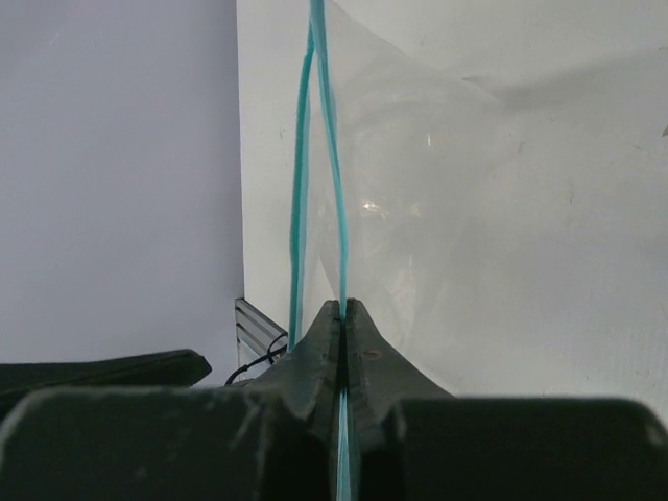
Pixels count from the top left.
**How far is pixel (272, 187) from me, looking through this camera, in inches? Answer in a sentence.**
Pixel (272, 187) lies at roughly 23.4 in from the camera.

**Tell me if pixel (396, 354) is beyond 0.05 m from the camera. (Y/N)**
Y.

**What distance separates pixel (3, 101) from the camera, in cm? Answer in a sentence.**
Pixel (3, 101) is at a depth of 57.5 cm.

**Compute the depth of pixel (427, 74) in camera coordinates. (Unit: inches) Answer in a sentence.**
The z-distance from the camera to pixel (427, 74) is 12.8 in.

